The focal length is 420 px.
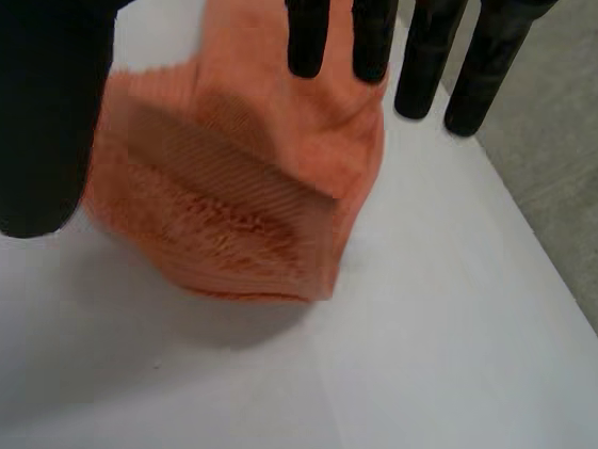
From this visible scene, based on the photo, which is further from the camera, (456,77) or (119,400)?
(456,77)

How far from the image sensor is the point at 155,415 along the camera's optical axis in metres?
0.143

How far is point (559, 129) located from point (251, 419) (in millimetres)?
646

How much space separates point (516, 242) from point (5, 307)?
0.540 m

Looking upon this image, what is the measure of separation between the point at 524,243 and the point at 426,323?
13.96 inches

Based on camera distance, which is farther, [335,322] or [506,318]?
[506,318]

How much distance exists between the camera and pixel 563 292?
1.856ft

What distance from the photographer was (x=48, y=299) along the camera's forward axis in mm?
147

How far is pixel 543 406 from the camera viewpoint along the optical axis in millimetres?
332

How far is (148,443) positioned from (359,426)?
9.9 centimetres

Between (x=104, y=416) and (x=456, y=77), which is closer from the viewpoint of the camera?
(x=104, y=416)

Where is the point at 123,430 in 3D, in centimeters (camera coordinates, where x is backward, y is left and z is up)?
(-13.7, 5.7, -6.7)

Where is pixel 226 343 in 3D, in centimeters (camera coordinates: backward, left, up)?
(-17.3, 3.0, -4.9)

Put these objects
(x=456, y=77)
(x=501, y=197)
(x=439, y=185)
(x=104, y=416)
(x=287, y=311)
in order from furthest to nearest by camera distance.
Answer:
1. (x=456, y=77)
2. (x=501, y=197)
3. (x=439, y=185)
4. (x=287, y=311)
5. (x=104, y=416)

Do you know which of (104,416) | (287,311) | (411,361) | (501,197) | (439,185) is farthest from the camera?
(501,197)

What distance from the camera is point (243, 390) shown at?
16.6cm

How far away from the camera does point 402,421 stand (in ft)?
0.712

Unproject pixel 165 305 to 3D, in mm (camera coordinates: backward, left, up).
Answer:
(-167, 53, -32)

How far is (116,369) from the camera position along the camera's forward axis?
14.7 centimetres

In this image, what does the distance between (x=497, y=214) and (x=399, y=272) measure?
0.308 metres

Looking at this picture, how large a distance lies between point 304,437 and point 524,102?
0.658 m

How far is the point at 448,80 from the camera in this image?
2.433ft

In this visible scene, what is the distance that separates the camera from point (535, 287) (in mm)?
485
